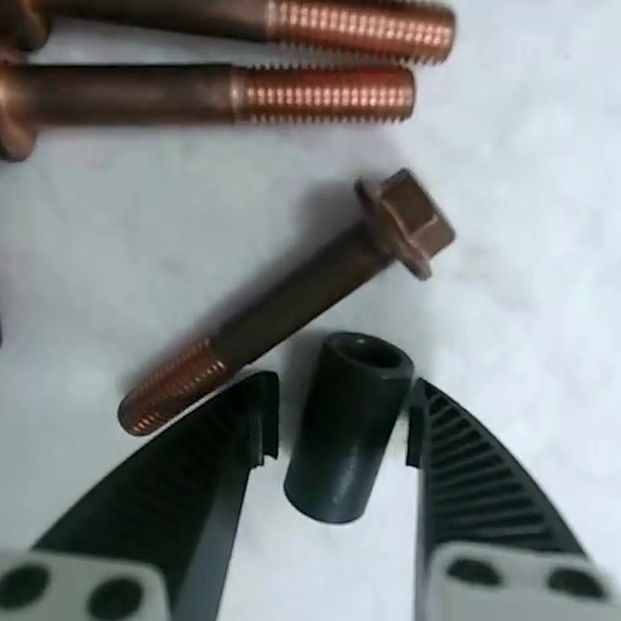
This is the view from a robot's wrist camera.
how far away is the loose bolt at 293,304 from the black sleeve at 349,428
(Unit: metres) Around 0.028 m, point to point.
